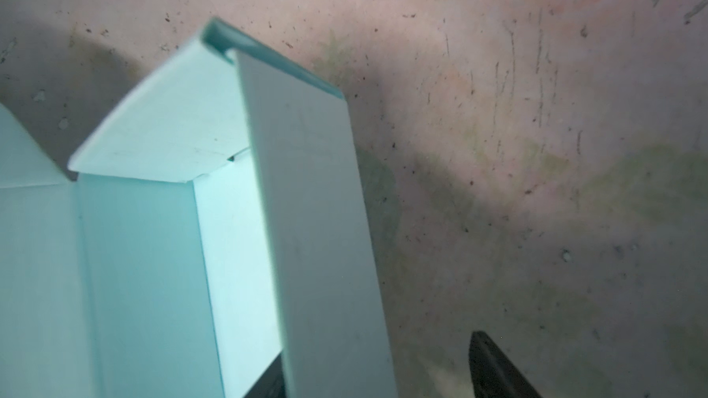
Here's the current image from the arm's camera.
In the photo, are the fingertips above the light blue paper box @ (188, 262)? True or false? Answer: false
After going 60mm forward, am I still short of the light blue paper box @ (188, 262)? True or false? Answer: false
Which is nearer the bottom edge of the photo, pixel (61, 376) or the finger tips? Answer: pixel (61, 376)
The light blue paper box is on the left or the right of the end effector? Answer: left
